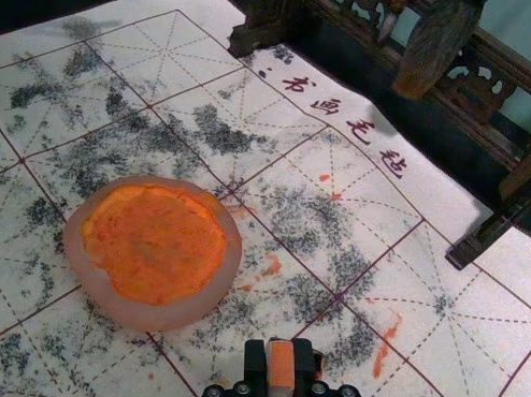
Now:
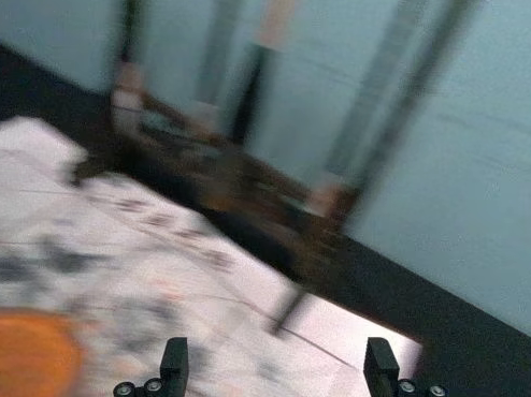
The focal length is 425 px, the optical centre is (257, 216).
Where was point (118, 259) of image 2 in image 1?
[280, 143]
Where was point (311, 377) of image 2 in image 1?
[495, 324]
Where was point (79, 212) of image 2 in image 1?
[242, 86]
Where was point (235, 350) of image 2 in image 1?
[404, 272]
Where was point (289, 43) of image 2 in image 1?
out of view
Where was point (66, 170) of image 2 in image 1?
[231, 36]
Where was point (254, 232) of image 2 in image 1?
[441, 135]
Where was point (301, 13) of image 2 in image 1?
out of view
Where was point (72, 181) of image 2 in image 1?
[237, 50]
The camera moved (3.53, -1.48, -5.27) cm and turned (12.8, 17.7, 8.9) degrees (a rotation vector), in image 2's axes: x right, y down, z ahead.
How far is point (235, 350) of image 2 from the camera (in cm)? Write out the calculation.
Same point in image 1: (404, 272)
Lens distortion: small
Corrected for the turn = (404, 272) rotated by (-12.8, -17.7, -8.9) degrees = (285, 353)
Parallax in x = 285 − 235 = 50 px
Pixels from centre = 285 − 257 = 28 px
Depth = (focal length × move right − pixels from centre × move ahead) / parallax = (425 × 3.53 − 28 × (-5.27)) / 50 = (1500.25 − (-147.56)) / 50 = 1647.81 / 50 = 33.0 cm
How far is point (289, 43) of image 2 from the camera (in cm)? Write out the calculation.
Same point in image 1: out of view, so can't triangulate
Depth ≈ 41.7 cm
